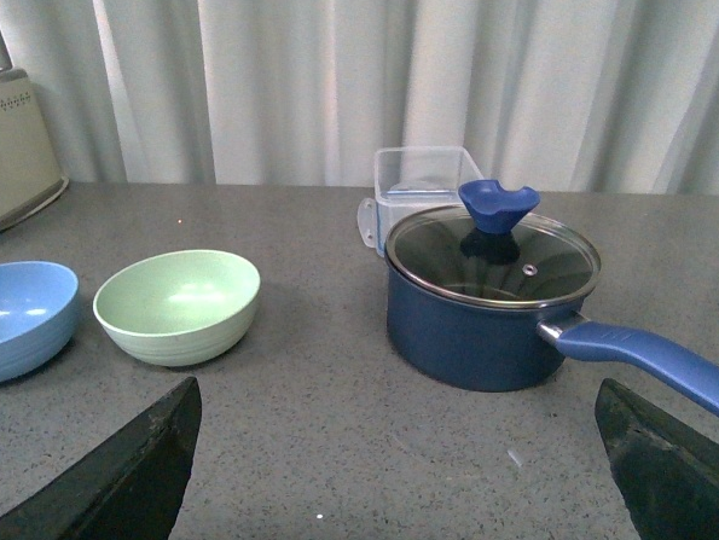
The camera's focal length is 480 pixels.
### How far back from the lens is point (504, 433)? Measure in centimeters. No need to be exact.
It's roughly 34 cm from the lens.

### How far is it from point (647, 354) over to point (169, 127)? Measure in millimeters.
It comes to 697 mm.

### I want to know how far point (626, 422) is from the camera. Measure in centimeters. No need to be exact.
Maybe 9 cm.

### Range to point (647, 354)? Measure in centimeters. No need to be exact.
That's 27 cm.

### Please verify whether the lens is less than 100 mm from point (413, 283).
no

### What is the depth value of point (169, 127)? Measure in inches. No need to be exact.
It's about 29 in away.

